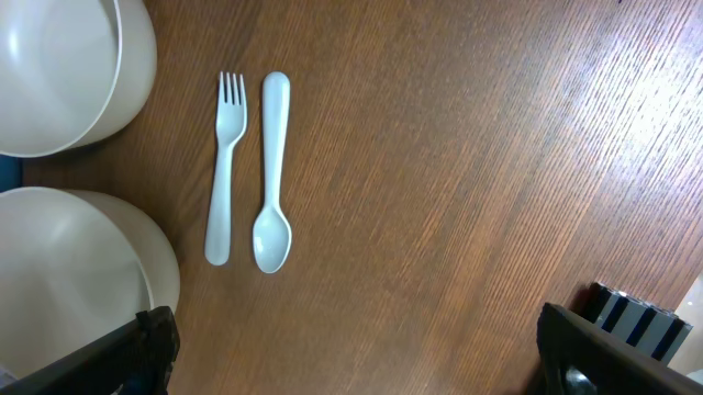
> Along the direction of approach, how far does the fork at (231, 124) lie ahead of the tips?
0.213 m.
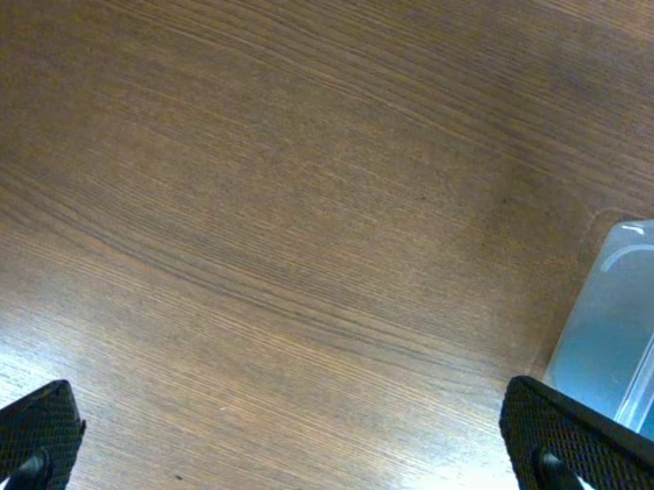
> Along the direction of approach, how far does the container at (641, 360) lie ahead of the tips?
0.093 m.
